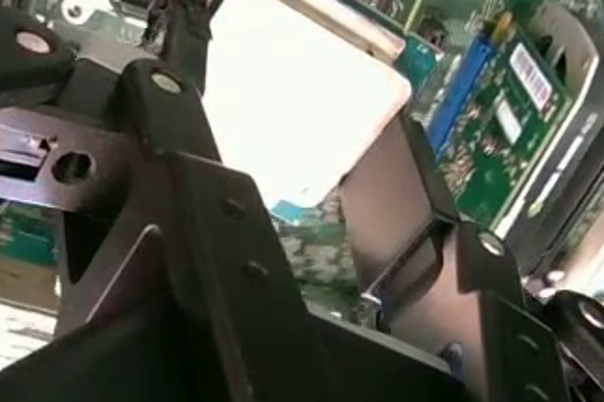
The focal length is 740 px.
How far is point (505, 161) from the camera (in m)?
0.22
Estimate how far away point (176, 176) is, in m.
0.09
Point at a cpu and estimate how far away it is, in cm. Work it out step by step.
Location: (307, 83)
Opposite edges: (214, 16), (371, 144)
Apparent size = √((371 - 214)² + (144 - 16)²) = 203 px
Physical size ≈ 4.4 cm
Depth = focal length · physical size / apparent size = 740 · 4.4 / 203 = 16.0 cm
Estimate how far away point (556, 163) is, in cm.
21.0
